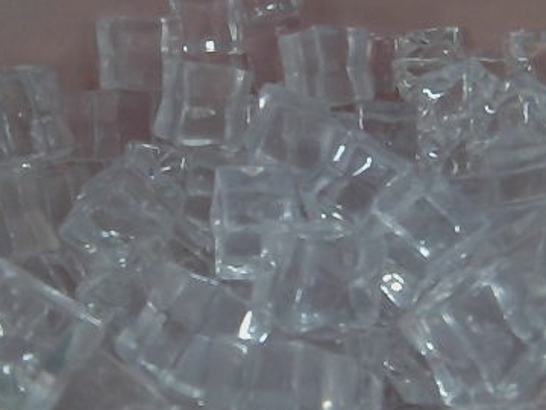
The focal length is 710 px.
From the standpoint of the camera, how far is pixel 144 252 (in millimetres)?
174

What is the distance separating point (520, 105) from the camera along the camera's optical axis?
189 mm

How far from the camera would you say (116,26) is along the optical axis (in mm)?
212

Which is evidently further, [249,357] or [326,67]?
[326,67]

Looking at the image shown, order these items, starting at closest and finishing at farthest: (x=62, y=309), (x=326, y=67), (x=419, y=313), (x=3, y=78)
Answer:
(x=62, y=309) → (x=419, y=313) → (x=3, y=78) → (x=326, y=67)

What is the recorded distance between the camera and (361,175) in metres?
0.188

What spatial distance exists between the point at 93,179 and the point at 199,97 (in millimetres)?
40

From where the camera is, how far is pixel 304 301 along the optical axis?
0.163 m

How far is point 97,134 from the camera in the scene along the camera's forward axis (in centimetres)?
19.8

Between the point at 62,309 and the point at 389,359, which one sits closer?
the point at 62,309

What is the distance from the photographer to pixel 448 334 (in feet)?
0.495

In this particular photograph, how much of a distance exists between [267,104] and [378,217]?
0.051 metres

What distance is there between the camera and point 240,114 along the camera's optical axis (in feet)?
0.683

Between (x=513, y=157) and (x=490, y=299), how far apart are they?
0.048m

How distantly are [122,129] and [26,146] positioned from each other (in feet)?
0.100

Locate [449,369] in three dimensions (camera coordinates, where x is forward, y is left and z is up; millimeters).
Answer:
(150, -38, -35)

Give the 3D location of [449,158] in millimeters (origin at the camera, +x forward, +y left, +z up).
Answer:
(194, -48, 13)

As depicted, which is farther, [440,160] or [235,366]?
[440,160]

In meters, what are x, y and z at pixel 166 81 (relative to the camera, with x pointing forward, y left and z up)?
(0.210, 0.032, 0.037)

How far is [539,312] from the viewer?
5.89 inches

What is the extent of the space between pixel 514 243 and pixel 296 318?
0.177 ft

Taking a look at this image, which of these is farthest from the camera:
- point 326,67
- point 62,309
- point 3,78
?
point 326,67

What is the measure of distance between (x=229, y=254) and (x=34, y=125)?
2.39 inches
